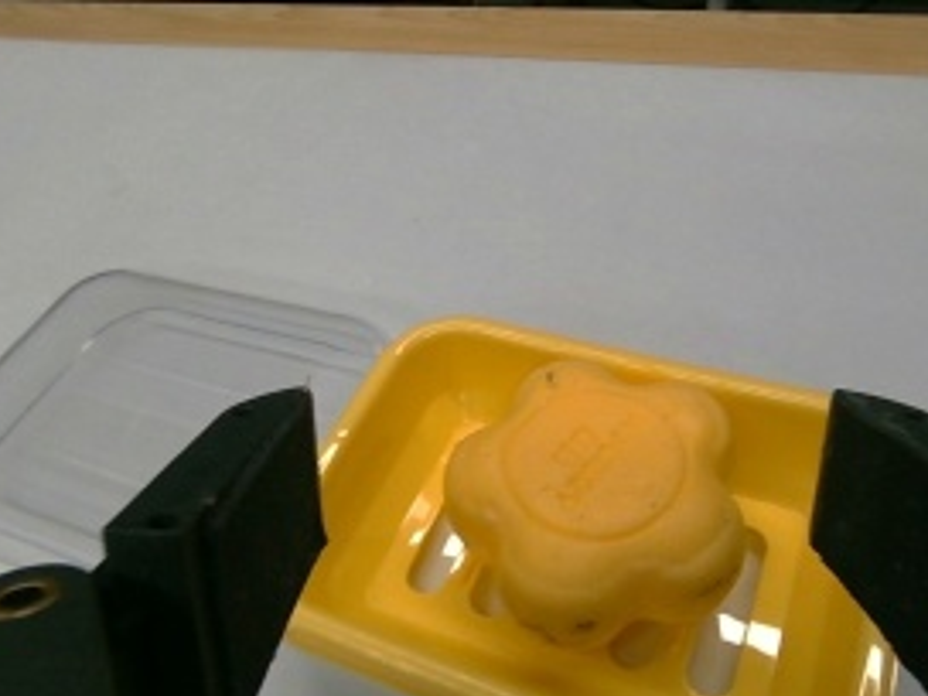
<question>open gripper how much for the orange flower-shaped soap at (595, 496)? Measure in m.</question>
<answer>Approximately 0.062 meters</answer>
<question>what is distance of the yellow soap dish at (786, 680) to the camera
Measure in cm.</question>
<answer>Approximately 15.7 centimeters</answer>
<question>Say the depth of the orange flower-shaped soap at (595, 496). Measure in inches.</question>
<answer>Approximately 5.8 inches</answer>
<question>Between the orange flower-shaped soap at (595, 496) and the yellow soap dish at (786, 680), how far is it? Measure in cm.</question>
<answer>Approximately 5.9 centimeters</answer>
